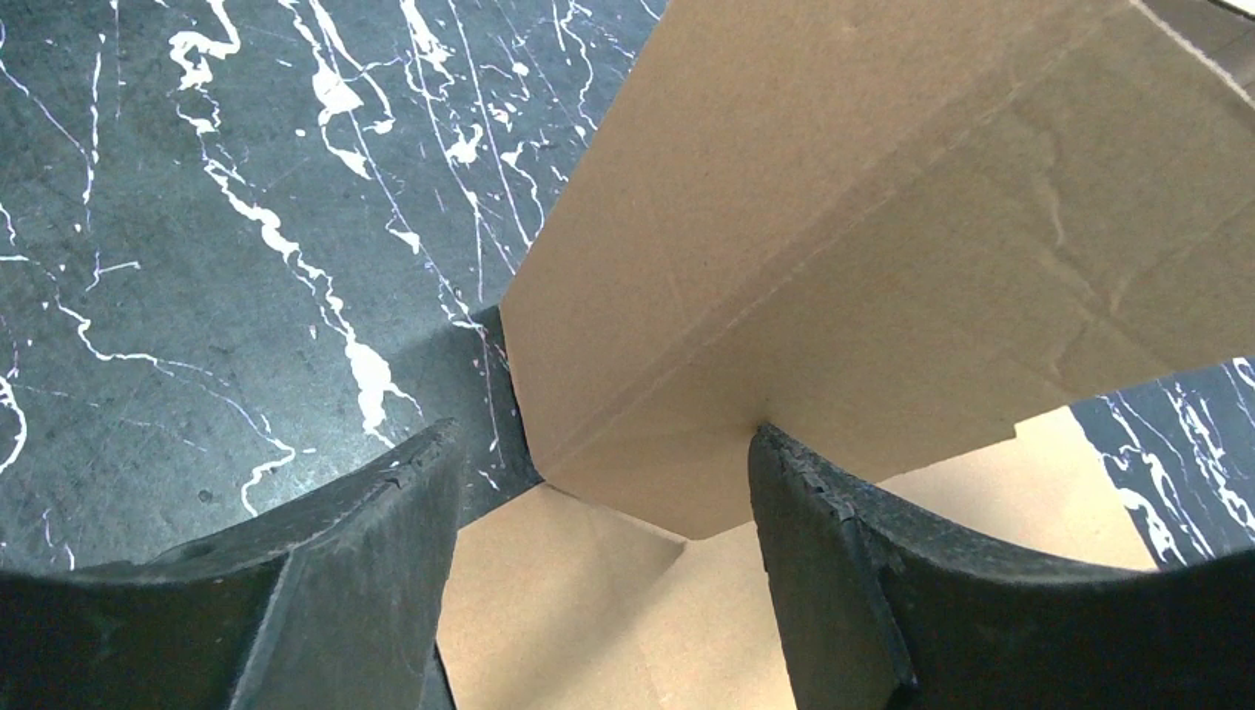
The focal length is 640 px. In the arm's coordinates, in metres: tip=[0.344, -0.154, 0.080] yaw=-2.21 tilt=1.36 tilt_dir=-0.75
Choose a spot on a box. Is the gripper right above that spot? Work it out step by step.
Box: at (900, 228)
Where the gripper would land: (556, 470)
Offset right in the image ~ 0.010 m
Offset up in the image ~ 0.010 m
Image right, in the arm's axes = (cos(yaw), sin(yaw)) = (cos(-2.21), sin(-2.21)) = (-0.597, -0.803)
Image up, in the arm's axes = (-sin(yaw), cos(yaw)) = (0.803, -0.597)
Move = offset right * image right + offset up * image up = 0.010 * (-0.597, -0.803) + 0.010 * (0.803, -0.597) = (0.002, -0.014) m
Goal = tip + move = (0.344, -0.154) + (0.002, -0.014) = (0.346, -0.168) m
Length of the move = sqrt(0.002**2 + (-0.014)**2) = 0.014 m
Lined up (within 0.02 m)? 0.014 < 0.02, so yes
